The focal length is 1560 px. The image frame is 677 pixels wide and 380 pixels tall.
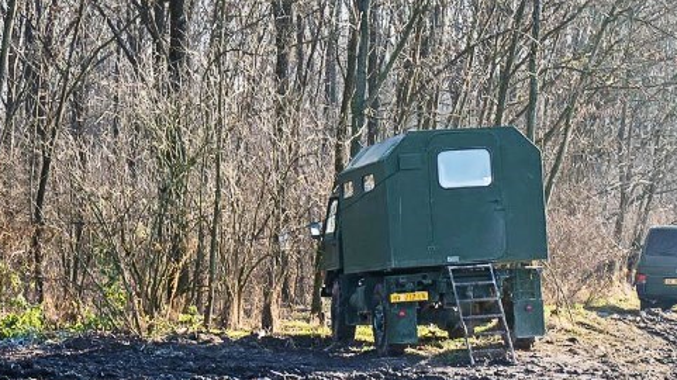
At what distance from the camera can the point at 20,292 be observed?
26.1 m

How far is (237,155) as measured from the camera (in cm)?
2390

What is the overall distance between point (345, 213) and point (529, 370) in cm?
408

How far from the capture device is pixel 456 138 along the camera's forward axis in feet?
68.6

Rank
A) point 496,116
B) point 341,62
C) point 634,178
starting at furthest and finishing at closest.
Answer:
point 634,178 → point 341,62 → point 496,116

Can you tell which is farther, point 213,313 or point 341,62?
point 341,62

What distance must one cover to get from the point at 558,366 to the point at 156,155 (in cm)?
646

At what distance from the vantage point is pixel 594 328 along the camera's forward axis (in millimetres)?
27127

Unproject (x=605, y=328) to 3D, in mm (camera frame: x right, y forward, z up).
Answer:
(4517, 27422, -2354)

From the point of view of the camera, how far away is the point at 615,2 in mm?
33234

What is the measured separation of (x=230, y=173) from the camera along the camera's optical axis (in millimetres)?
23409

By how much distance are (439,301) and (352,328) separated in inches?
80.1

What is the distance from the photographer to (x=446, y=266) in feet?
68.2

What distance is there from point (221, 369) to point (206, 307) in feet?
19.2

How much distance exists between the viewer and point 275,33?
32.4 m

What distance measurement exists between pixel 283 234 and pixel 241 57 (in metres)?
2.88

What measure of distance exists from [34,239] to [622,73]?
48.2 ft

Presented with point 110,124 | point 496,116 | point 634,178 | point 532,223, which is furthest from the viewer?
point 634,178

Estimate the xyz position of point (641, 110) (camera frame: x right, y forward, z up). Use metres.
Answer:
(9.13, 48.84, 2.43)

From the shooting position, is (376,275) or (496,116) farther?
(496,116)

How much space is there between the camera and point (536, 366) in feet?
66.1

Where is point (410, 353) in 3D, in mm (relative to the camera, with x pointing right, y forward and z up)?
(954, 21447, -2213)

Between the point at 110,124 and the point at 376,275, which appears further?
the point at 110,124
